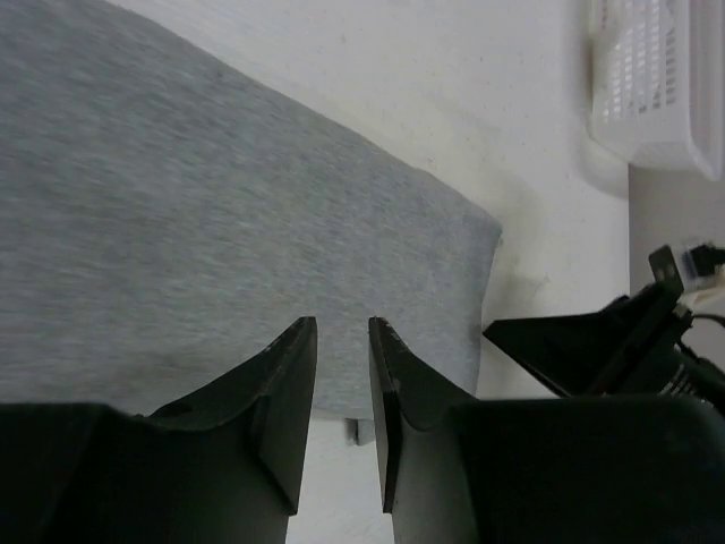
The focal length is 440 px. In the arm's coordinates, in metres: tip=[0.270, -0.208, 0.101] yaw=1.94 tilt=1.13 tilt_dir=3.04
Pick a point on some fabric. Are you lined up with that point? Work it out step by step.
Fabric: at (187, 212)
Going straight down, the gripper lands at: (226, 321)
Gap right in the image ~ -0.020 m
Gap up in the image ~ 0.048 m
Image right, in the arm's axes = (cos(yaw), sin(yaw)) = (cos(1.94), sin(1.94)) = (-0.361, 0.933)
Image up, in the arm's axes = (-sin(yaw), cos(yaw)) = (-0.933, -0.361)
Move = gap right * image right + gap up * image up = -0.020 * (-0.361, 0.933) + 0.048 * (-0.933, -0.361) = (-0.038, -0.036) m
New position = tip + move = (0.270, -0.208) + (-0.038, -0.036) = (0.232, -0.244) m
Distance to move = sqrt((-0.038)**2 + (-0.036)**2) = 0.052 m
Lined up (within 0.02 m)? 0.052 >= 0.02, so no
